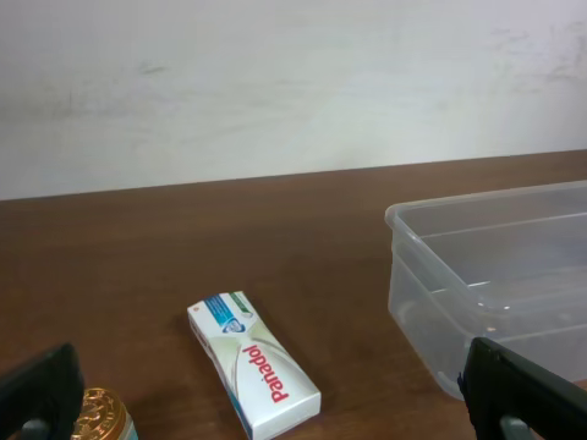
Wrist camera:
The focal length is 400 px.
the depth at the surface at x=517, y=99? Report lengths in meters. 0.681
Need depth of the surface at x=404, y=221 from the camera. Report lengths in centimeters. 31.2
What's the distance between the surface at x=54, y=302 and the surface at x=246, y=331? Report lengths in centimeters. 20.6
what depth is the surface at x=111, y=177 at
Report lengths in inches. 22.7
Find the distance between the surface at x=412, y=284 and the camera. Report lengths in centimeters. 31.2
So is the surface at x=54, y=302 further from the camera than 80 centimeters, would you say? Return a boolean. false
